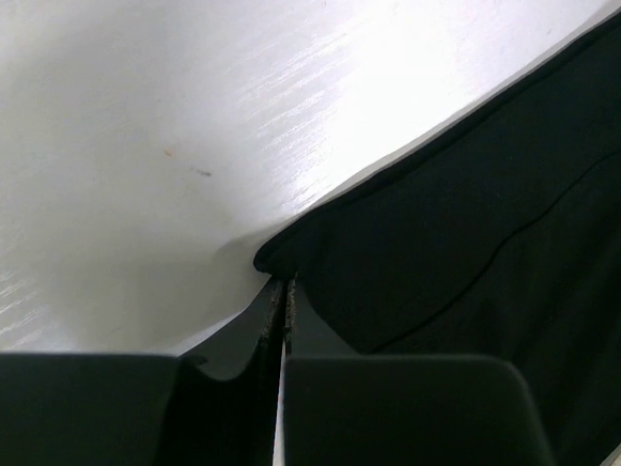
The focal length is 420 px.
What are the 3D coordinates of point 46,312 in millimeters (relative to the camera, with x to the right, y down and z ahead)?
(-75, 22, 116)

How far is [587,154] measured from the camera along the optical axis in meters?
0.217

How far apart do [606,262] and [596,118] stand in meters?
0.094

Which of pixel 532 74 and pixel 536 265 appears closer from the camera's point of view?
pixel 532 74

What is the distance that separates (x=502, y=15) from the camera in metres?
0.167

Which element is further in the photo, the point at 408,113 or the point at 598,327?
the point at 598,327

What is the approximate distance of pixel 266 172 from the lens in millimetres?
137

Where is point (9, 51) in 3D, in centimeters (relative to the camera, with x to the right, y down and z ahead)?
(-7.1, -4.2, 9.6)

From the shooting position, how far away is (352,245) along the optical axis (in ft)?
0.537

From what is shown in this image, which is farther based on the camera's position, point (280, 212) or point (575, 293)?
point (575, 293)

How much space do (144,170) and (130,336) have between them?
5.2cm

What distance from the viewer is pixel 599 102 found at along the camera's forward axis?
209mm

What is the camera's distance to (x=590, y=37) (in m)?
0.194

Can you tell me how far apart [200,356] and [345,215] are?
0.301ft

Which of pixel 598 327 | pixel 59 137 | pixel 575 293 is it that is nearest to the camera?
pixel 59 137

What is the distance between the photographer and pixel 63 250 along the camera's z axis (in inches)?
4.47

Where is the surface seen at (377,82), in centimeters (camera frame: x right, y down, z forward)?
(2.4, -5.3, 14.8)

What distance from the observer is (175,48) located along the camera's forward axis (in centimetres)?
11.3

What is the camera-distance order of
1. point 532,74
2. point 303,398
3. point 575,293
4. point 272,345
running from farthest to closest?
point 575,293 → point 532,74 → point 272,345 → point 303,398

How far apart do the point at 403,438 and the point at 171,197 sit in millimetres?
109

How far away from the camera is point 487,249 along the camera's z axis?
0.202 meters

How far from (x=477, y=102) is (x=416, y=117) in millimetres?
33

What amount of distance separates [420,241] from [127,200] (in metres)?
0.117
